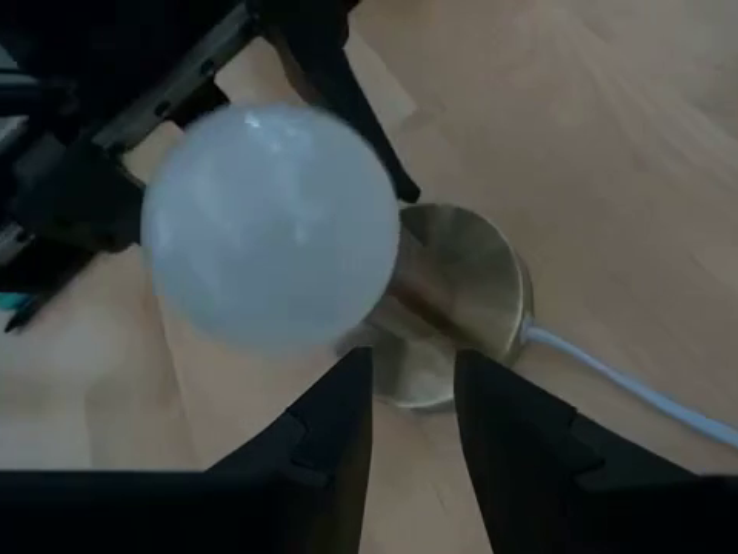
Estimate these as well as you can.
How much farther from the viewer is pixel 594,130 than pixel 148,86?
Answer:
Approx. 7.8 centimeters.
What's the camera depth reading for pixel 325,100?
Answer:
Approx. 15.6 centimeters.
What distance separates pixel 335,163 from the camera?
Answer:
Approx. 9.9 centimeters.
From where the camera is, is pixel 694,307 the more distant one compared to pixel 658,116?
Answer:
Nope.
